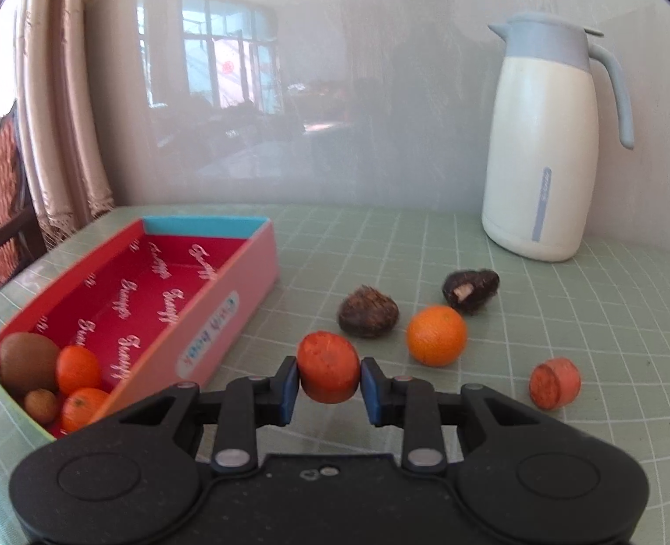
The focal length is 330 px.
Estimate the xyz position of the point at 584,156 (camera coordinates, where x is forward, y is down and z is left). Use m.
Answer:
(0.228, -0.113, -0.236)

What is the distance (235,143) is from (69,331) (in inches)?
14.47

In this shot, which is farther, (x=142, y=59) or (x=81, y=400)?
(x=142, y=59)

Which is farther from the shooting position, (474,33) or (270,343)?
(474,33)

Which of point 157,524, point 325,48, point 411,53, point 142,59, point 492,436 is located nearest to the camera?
point 157,524

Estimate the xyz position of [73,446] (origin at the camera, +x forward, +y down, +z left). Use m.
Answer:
(0.045, 0.036, 0.056)

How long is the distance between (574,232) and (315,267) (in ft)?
0.875

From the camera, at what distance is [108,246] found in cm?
25.8

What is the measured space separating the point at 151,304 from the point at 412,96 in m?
0.376

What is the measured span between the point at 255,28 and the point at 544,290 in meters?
0.488

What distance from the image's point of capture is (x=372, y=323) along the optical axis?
20.6 centimetres

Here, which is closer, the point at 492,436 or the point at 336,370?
the point at 492,436

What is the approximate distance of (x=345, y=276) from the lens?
0.286 meters

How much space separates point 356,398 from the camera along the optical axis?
17.6cm

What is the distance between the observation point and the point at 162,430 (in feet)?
0.195

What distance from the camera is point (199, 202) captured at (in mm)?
545

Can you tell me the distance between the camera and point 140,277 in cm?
30.1

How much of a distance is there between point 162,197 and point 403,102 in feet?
1.551

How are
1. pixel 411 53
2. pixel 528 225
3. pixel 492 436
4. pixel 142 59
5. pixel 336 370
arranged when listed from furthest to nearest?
1. pixel 142 59
2. pixel 411 53
3. pixel 528 225
4. pixel 336 370
5. pixel 492 436

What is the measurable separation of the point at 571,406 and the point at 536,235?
0.590 feet

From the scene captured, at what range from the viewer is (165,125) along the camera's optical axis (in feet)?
1.594

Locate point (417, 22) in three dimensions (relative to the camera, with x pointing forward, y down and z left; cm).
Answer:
(30.7, -31.0, -10.2)

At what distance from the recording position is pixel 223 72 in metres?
0.412
